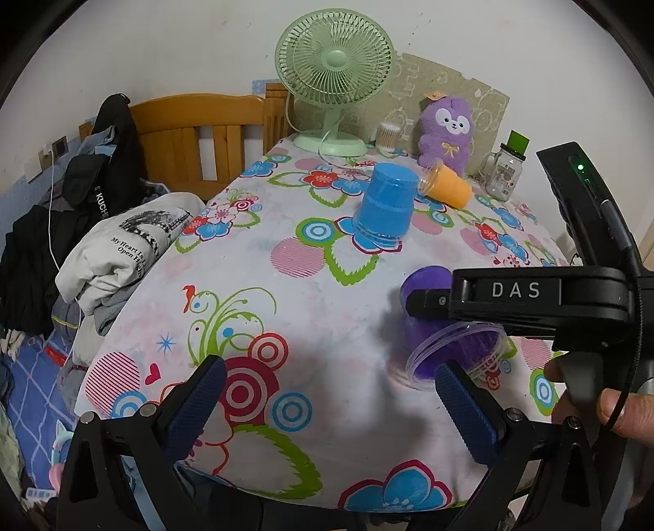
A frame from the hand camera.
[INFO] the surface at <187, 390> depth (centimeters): 7.8
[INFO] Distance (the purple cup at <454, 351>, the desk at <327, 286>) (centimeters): 12.6
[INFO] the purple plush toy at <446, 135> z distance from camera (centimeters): 46.7
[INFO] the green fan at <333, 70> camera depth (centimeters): 31.9
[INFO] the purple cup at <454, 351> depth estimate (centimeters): 15.8
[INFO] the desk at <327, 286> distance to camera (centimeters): 23.4
